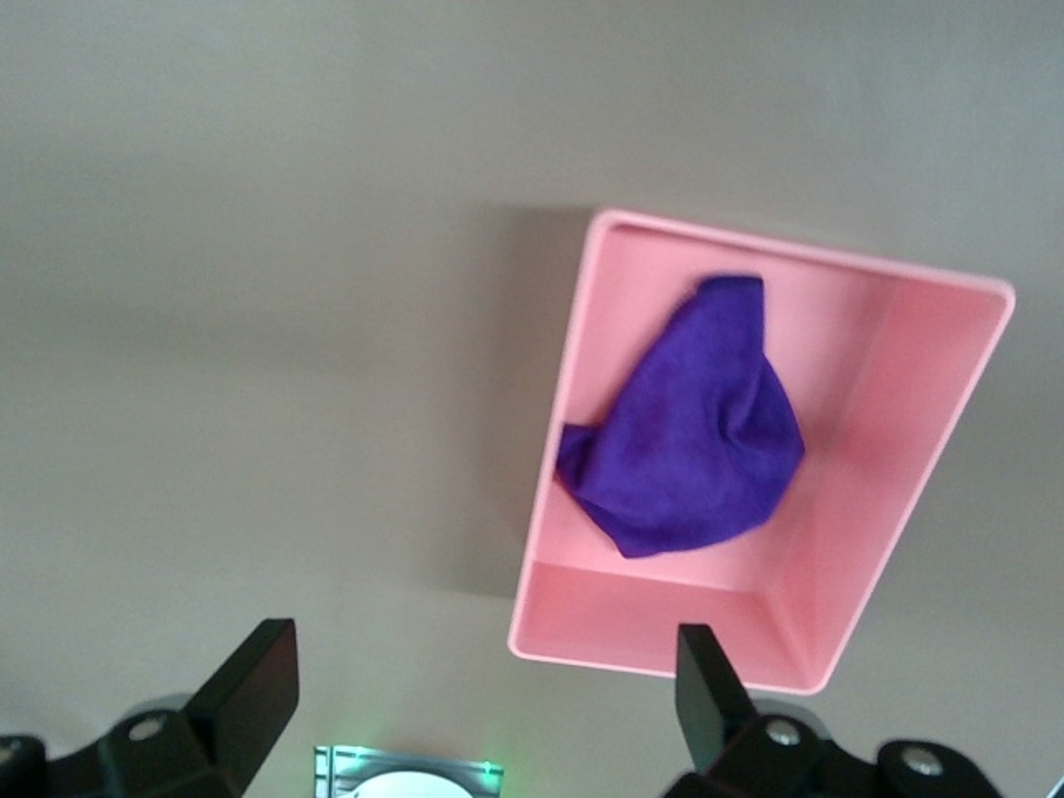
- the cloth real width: 182 mm
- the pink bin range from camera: 468 mm
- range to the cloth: 494 mm
